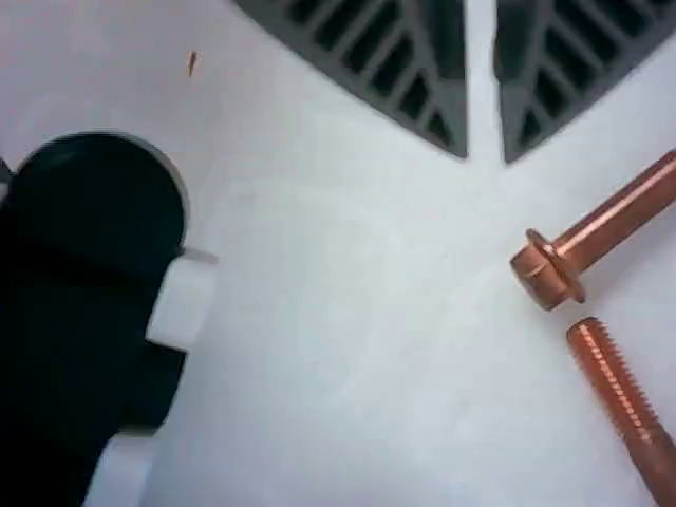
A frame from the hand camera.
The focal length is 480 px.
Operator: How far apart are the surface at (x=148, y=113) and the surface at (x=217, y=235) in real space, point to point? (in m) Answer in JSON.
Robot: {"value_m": 0.063}
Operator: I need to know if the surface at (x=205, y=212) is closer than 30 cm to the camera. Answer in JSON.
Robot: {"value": true}
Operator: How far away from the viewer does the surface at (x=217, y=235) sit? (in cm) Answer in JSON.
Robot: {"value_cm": 23.5}
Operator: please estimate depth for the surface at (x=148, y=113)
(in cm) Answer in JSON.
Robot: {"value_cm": 21.6}
